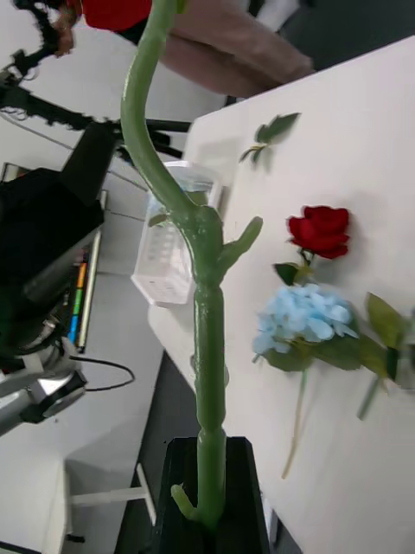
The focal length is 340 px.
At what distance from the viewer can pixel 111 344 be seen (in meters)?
2.734

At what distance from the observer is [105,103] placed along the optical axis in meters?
2.324

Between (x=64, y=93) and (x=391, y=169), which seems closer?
(x=391, y=169)

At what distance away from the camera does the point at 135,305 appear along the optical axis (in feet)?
8.986

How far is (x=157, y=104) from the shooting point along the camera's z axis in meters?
2.497

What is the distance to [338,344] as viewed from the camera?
46.7 cm

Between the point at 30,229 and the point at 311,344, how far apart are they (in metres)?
0.395

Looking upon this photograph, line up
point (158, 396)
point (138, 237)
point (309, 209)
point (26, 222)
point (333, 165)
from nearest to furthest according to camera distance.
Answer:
point (26, 222), point (309, 209), point (333, 165), point (138, 237), point (158, 396)

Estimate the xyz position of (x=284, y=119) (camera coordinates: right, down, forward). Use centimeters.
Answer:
(15.9, -31.3, 66.5)

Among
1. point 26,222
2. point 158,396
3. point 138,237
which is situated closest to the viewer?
point 26,222

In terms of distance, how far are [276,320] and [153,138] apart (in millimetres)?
970

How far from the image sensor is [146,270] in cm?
107.5

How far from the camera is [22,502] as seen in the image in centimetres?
272.5

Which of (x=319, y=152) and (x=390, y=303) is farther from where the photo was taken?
(x=319, y=152)

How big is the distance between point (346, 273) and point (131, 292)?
2337 millimetres

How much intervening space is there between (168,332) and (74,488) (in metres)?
2.691

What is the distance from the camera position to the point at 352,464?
437 millimetres

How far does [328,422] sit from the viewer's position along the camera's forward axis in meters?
0.480

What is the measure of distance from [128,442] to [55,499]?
697 millimetres

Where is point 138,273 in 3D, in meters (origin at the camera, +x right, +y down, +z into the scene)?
(-0.202, -0.016, 1.067)

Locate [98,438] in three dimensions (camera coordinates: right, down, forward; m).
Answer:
(-0.905, 1.381, 2.910)

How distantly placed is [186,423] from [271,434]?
205.5 centimetres
